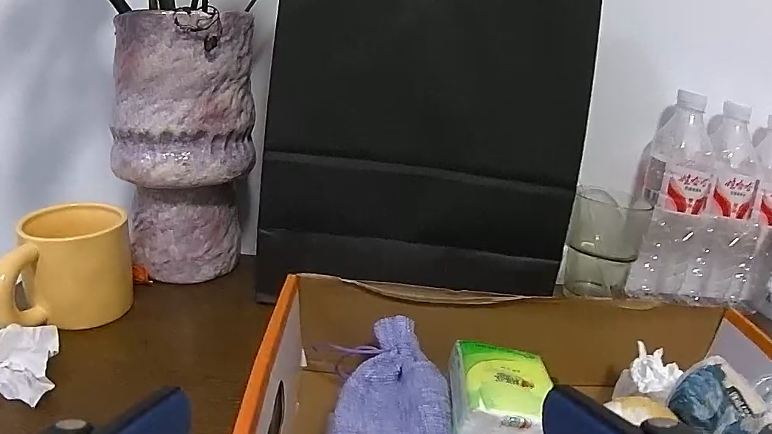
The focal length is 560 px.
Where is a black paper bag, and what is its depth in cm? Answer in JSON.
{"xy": [430, 107], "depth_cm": 41.4}
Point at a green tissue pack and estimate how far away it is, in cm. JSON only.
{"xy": [501, 396], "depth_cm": 24.4}
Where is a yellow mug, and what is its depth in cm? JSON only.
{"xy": [74, 270], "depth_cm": 36.9}
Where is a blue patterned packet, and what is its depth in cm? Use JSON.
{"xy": [712, 403], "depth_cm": 24.9}
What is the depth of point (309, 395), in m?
0.344
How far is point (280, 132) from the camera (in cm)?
42.1
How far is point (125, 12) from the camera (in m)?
0.398
